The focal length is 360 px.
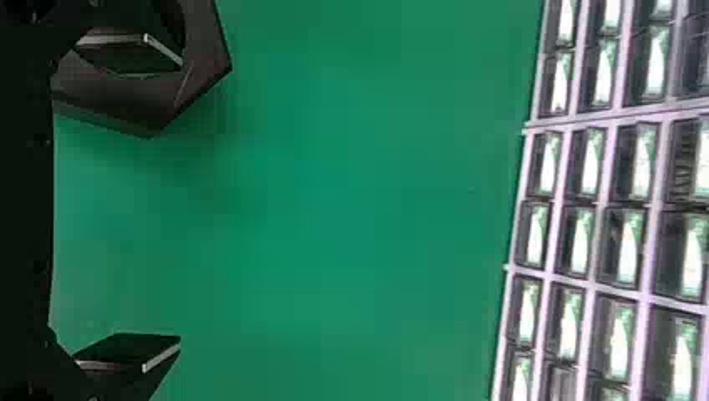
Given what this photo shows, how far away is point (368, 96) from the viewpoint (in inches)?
12.71

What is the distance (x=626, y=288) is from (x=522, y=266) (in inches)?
3.90

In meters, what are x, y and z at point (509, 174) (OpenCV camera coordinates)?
(0.176, -0.034, 0.416)

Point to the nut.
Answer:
(201, 57)

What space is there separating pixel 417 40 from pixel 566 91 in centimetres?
18.4

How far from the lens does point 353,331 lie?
0.330 metres

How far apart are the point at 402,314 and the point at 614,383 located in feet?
0.646

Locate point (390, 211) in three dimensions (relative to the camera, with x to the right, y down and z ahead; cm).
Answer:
(3.2, 0.7, 33.8)

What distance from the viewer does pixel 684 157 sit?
30.1 centimetres

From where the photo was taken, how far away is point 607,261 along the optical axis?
335 mm

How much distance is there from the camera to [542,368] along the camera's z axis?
370 millimetres

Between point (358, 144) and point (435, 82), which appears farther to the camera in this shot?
point (435, 82)

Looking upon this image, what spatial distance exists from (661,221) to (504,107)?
0.185 meters

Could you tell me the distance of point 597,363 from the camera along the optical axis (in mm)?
332

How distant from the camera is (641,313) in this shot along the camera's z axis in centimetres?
31.0

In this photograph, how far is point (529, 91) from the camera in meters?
0.427

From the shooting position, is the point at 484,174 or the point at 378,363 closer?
the point at 378,363
